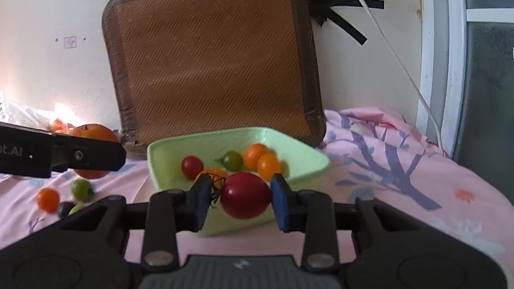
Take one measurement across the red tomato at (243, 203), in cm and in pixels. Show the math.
True span ≈ 2.4 cm
Edge pixels: (237, 219), (254, 174)
Span in pixels = √((254 − 237)² + (219 − 174)²) = 48 px
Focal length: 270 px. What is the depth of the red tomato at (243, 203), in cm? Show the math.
Depth = focal length × true span / span in pixels = 270 × 2.4 / 48 = 13.5 cm
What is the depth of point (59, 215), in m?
0.233
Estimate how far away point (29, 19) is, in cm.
46.4
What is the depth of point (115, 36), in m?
0.471
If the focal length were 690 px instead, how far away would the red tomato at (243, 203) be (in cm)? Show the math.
Depth = focal length × true span / span in pixels = 690 × 2.4 / 48 = 34.5 cm
